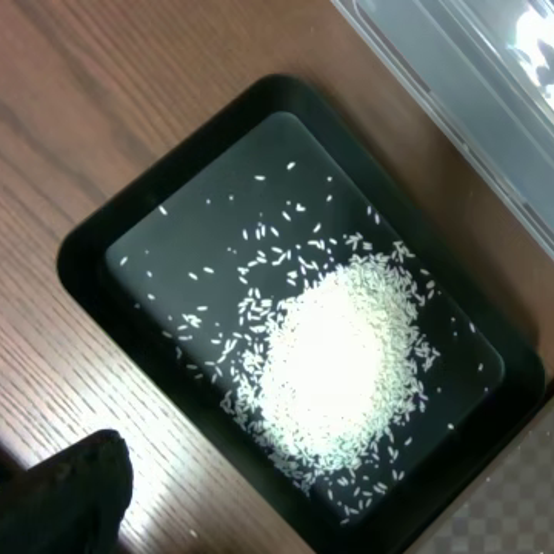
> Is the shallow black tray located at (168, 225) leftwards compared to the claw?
Yes
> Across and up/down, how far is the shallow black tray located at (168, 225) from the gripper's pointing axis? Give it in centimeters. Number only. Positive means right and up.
[-11.9, -4.0]
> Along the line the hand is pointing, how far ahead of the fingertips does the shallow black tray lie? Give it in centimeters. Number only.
23.7
